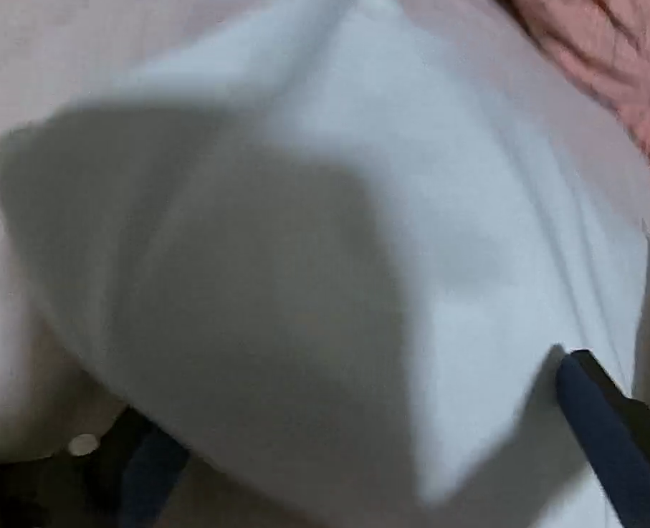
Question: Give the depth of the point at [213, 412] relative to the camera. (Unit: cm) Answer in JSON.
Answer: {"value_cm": 8.4}

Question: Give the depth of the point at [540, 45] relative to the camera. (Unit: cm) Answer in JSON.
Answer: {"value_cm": 34.7}

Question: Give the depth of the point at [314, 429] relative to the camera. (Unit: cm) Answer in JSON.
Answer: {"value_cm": 8.8}

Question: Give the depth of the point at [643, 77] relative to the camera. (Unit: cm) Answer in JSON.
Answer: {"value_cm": 35.7}

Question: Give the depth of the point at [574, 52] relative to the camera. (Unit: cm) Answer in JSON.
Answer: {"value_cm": 34.0}

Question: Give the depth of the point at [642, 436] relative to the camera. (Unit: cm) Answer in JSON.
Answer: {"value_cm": 6.3}

